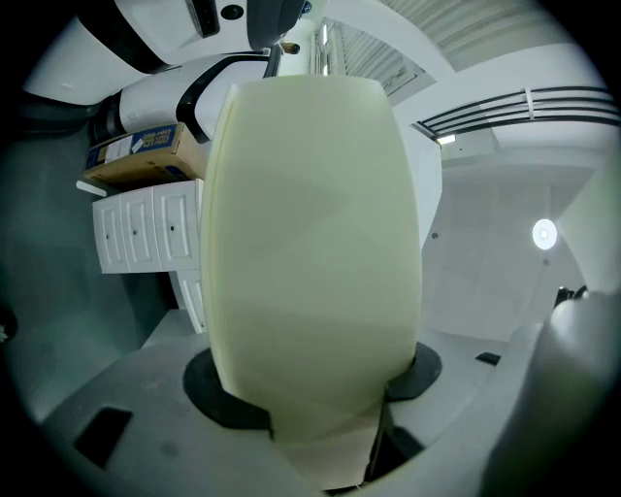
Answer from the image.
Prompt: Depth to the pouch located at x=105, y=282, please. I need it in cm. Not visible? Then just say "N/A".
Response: N/A

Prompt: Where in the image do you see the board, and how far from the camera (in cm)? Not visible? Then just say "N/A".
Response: x=310, y=242, 6.6 cm

